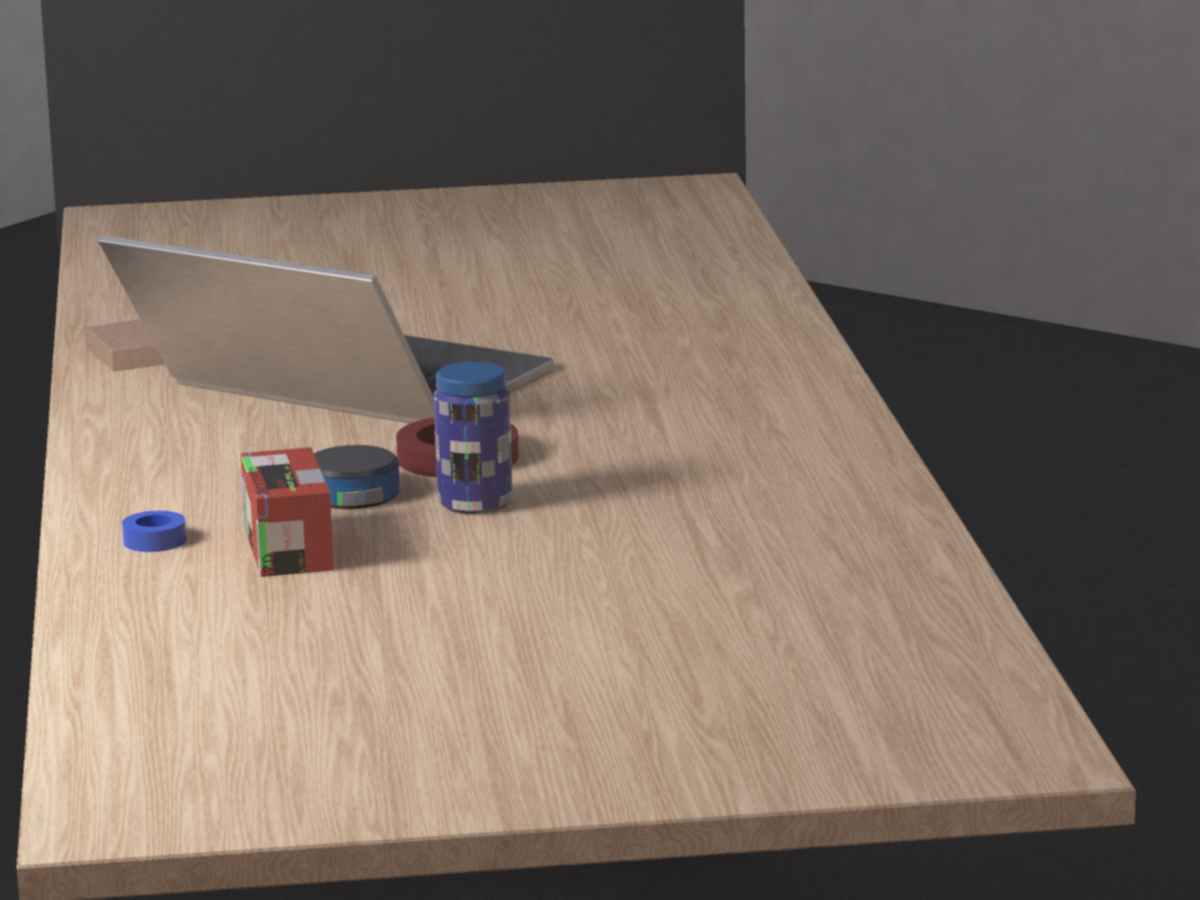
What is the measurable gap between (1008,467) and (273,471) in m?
3.076

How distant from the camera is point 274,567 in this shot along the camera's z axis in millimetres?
3090

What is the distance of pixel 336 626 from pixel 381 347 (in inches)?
19.19

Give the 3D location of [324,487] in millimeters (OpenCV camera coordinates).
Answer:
(-233, 32, 3090)

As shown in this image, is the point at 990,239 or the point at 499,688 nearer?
the point at 499,688

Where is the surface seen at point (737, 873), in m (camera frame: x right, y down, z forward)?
(0.172, 0.531, 4.588)

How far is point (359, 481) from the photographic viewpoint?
323.9 cm

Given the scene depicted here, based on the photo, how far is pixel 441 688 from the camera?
2846 millimetres

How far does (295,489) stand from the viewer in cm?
308.7

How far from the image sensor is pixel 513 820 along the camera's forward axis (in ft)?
8.553

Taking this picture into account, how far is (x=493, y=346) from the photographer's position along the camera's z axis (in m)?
3.715

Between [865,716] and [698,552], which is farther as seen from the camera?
[698,552]

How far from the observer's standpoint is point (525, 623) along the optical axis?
2.975 meters

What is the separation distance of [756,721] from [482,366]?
1.910ft

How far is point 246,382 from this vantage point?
3.558 meters

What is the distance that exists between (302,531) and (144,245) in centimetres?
48.6

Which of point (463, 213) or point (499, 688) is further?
point (463, 213)
